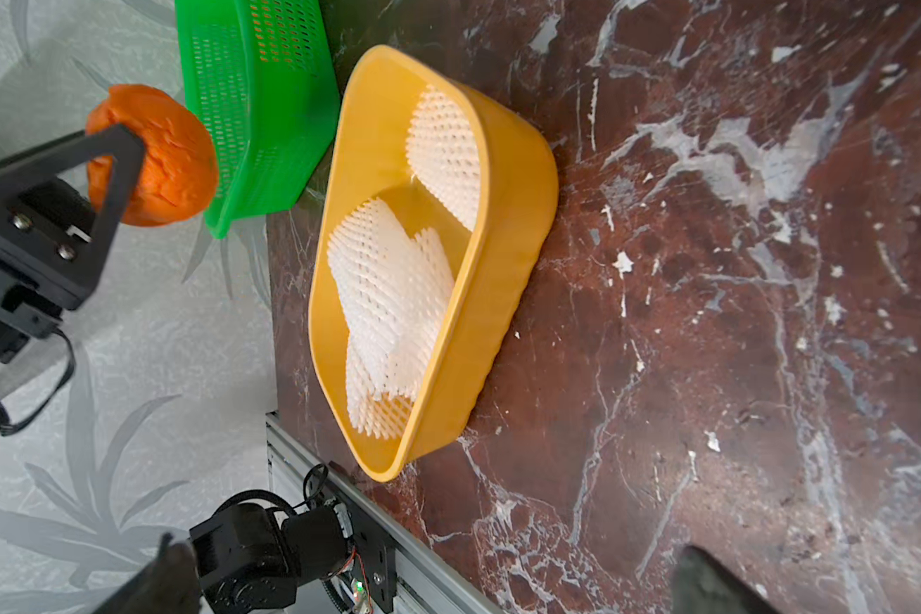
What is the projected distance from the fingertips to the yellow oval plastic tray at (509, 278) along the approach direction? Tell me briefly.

Around 17.1cm forward.

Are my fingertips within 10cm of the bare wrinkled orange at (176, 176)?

No.

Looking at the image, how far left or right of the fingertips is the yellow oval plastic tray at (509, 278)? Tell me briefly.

4.1cm to the right or so.

